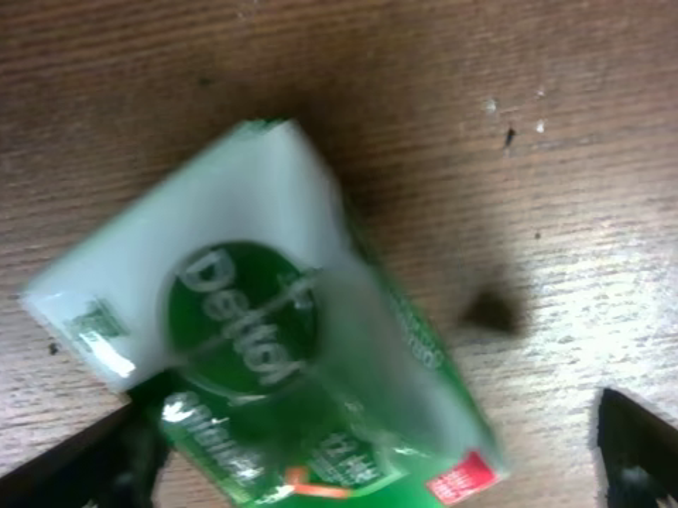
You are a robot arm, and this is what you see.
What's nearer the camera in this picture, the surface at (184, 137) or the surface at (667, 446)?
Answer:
the surface at (667, 446)
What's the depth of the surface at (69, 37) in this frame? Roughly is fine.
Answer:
9 centimeters
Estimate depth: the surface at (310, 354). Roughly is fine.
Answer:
8 centimeters
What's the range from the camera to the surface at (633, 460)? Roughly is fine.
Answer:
7 centimeters
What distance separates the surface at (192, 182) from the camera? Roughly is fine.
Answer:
7 centimeters
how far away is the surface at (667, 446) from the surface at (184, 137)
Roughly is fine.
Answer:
10 centimeters
